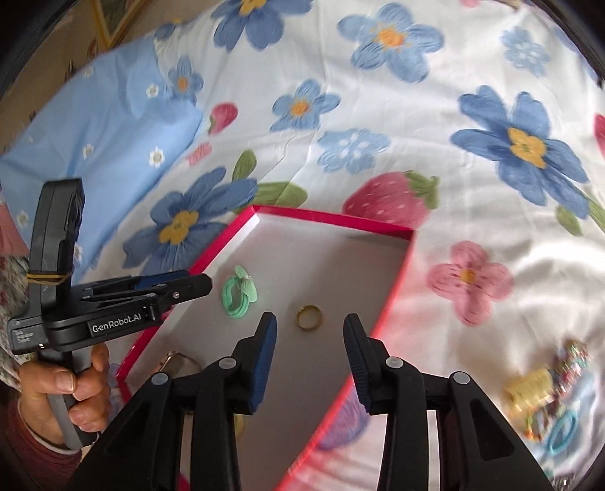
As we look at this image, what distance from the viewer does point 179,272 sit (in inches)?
8.03

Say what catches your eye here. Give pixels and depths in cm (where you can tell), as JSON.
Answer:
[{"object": "gold ring", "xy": [307, 317]}, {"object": "red-rimmed box", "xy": [353, 277], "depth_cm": 20.6}, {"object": "green bow hair tie", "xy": [239, 292]}, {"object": "blue pillow", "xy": [102, 125]}]

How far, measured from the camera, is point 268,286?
0.231m

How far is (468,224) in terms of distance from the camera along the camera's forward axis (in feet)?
0.637

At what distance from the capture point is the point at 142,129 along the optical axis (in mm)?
440

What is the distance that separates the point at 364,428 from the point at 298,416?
0.155ft

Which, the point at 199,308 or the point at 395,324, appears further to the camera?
the point at 199,308

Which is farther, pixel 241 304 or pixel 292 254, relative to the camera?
pixel 292 254

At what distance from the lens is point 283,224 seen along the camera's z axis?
0.925ft

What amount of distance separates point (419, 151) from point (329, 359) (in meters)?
0.293

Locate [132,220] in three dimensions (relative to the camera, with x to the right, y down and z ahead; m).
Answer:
(-0.399, -0.090, 0.419)

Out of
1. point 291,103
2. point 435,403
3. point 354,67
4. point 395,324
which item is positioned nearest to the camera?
point 435,403

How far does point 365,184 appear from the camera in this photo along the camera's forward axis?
0.950 ft

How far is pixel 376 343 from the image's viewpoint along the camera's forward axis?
0.090 metres

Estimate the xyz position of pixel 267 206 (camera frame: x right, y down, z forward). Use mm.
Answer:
(-49, -67, 286)

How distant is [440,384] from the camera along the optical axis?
6.6cm

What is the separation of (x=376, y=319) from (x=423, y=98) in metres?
0.378

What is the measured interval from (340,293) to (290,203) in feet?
0.550
